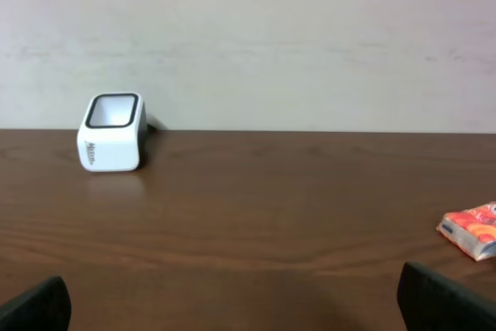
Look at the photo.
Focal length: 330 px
is the orange packet on the gripper's right side -> Yes.
Quick check: fingertips to the orange packet, along the approach axis, how far? [centimetres] Digits only. -> 19.8
